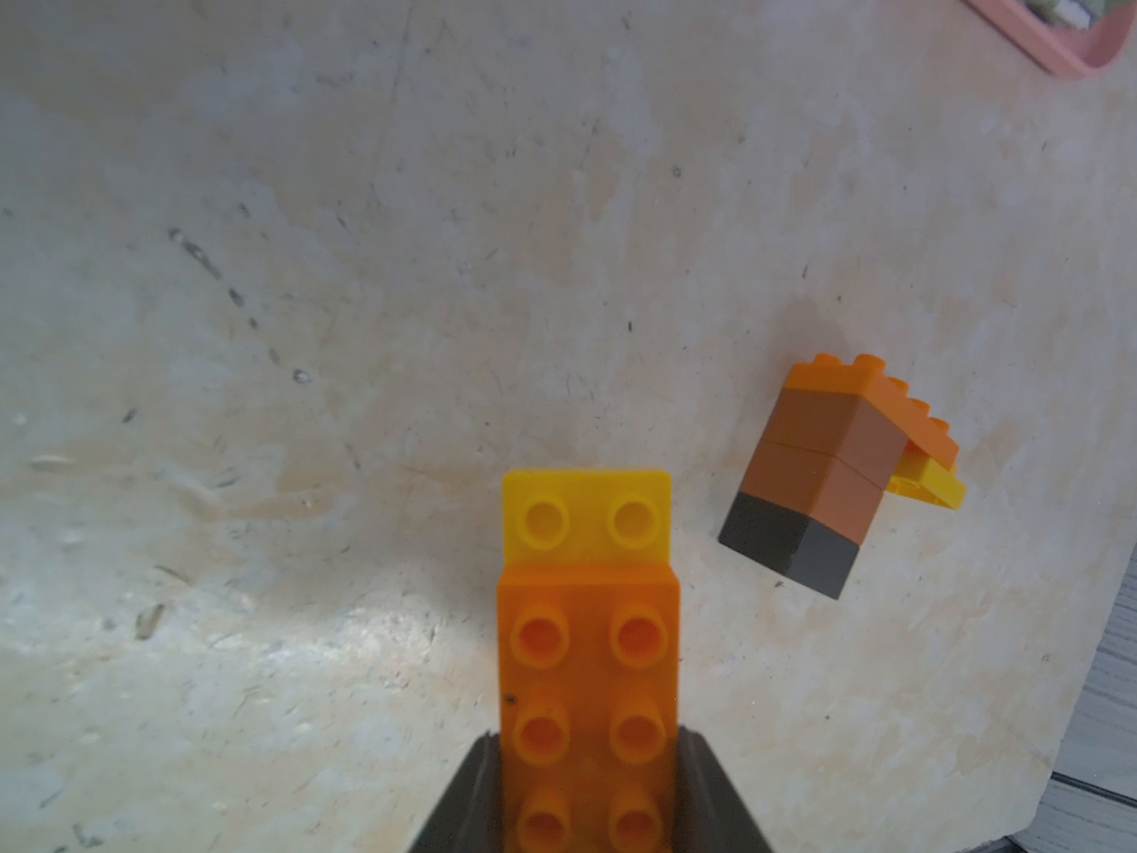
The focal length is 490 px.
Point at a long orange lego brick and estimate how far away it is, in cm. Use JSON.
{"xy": [587, 683], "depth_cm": 7.8}
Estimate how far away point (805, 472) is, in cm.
15.9
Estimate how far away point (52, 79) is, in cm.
8.7
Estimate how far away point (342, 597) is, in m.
0.13
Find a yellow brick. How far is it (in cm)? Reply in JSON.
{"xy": [587, 515], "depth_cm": 8.2}
